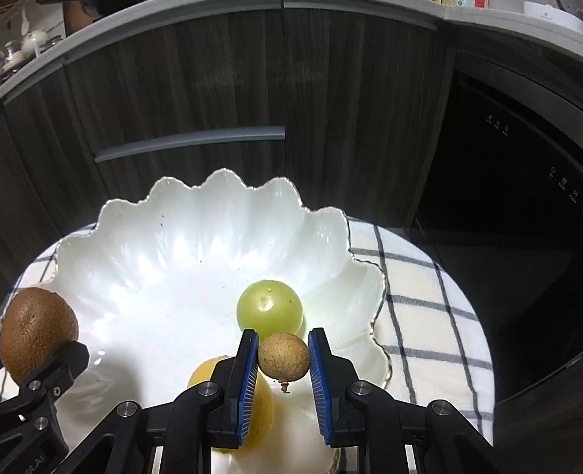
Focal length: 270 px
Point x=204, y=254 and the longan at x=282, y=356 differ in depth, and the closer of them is the longan at x=282, y=356.
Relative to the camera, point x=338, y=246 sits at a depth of 20.3cm.
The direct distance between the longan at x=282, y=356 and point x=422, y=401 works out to 14.8cm.
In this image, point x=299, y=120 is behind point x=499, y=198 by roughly 23.8cm.
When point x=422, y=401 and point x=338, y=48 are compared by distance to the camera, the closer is point x=422, y=401.
